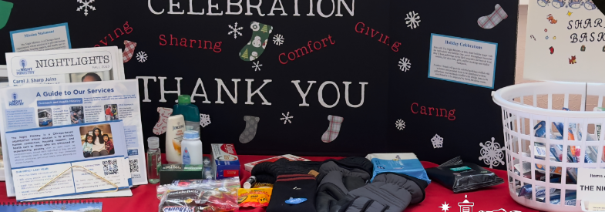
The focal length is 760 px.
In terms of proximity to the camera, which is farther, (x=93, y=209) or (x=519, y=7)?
(x=519, y=7)

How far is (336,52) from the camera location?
221cm

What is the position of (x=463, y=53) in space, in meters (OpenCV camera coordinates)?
(0.44, -0.15, 2.19)

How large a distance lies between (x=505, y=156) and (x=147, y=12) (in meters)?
1.08

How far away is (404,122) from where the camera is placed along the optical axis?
2284 mm

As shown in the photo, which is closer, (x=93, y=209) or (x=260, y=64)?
(x=93, y=209)

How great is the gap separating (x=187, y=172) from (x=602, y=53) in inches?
44.4

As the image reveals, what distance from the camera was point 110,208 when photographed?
1.87 m

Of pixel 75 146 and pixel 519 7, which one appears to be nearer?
pixel 75 146

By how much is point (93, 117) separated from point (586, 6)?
132 cm

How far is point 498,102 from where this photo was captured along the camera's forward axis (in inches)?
76.8

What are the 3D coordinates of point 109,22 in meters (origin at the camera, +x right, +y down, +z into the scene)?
(-0.56, -0.24, 2.13)

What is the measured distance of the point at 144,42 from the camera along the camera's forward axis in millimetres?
2161

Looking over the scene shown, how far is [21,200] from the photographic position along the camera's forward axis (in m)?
1.90

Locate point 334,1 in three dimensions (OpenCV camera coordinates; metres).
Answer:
(0.09, -0.30, 2.17)

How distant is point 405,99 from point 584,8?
529 millimetres

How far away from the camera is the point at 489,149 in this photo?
2.26m

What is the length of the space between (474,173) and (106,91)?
100 centimetres

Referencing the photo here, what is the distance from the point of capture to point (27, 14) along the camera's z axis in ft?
6.86

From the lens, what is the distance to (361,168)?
2.11 meters

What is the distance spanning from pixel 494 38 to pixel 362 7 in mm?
367
